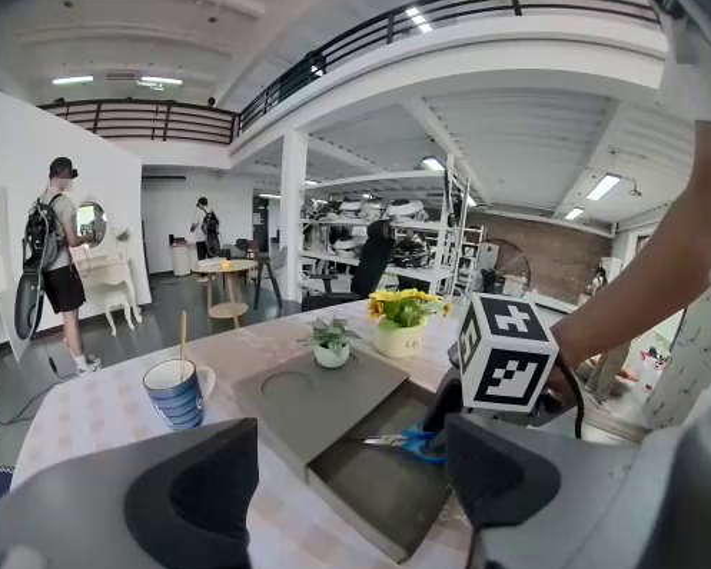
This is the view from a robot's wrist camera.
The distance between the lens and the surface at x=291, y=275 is 301.0 centimeters.
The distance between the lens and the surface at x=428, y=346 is 56.5 centimeters.
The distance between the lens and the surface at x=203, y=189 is 451.7 centimeters.
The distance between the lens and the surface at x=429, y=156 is 299.3 centimeters.
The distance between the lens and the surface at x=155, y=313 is 229.1 centimeters.
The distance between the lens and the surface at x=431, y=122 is 226.8 centimeters.
